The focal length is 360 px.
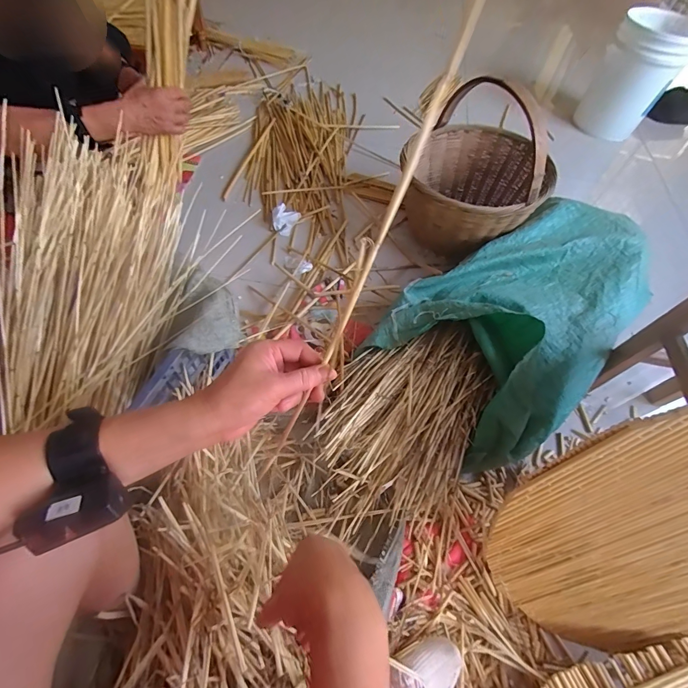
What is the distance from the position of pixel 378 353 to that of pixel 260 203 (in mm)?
725

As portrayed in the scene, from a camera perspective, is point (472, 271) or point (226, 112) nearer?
point (472, 271)

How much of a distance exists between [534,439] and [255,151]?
1.319 meters

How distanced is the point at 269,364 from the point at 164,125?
29.26 inches

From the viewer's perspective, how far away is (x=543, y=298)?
2.857ft

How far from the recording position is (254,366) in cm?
32.4

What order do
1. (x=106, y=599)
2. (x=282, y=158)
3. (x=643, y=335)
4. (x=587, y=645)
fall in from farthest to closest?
(x=282, y=158), (x=643, y=335), (x=587, y=645), (x=106, y=599)

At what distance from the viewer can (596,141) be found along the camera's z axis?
1651 millimetres

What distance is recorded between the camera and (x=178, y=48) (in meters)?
0.772

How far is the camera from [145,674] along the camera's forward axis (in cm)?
44.2

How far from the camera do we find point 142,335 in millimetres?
622

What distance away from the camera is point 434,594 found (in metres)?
0.668

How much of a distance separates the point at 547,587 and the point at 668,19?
2157 millimetres

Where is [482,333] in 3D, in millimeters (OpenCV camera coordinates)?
(296, -22, 781)

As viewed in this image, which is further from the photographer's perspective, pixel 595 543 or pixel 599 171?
pixel 599 171

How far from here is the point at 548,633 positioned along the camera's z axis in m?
0.671

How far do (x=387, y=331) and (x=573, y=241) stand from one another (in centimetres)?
57.7

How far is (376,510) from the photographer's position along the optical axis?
0.681 meters

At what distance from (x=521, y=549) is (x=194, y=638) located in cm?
46.5

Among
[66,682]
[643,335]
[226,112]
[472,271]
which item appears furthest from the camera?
[226,112]

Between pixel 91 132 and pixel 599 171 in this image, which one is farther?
pixel 599 171

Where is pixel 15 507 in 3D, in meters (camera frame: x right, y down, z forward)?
(-0.245, 0.122, 0.272)

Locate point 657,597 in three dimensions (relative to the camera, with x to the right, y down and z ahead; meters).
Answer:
(0.477, 0.387, 0.556)
